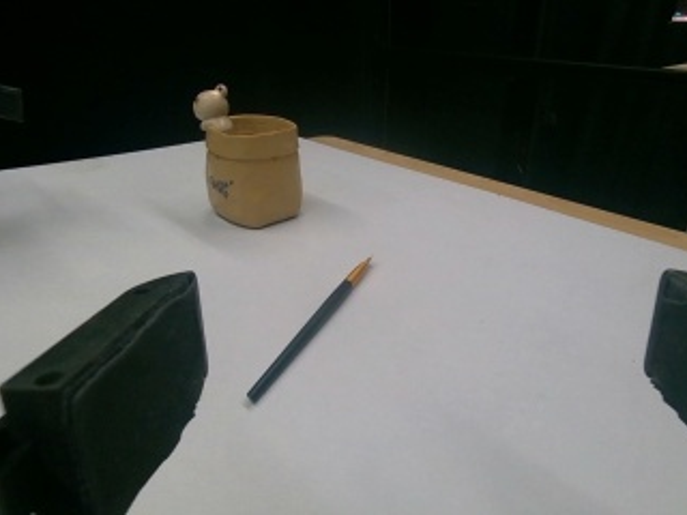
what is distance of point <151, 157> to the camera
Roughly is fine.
Close to 58 centimetres.

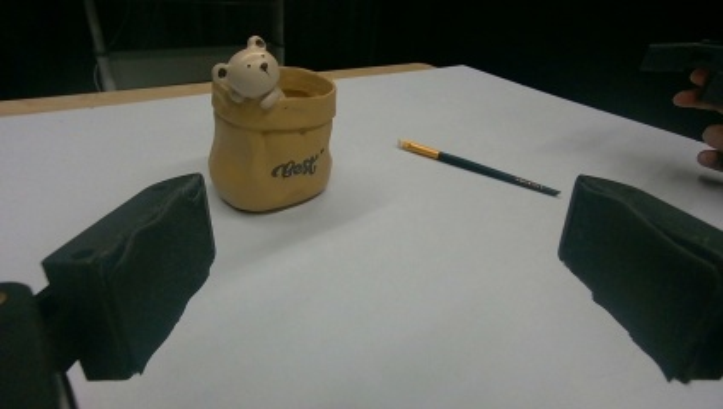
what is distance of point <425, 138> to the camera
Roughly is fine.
Close to 39 centimetres.

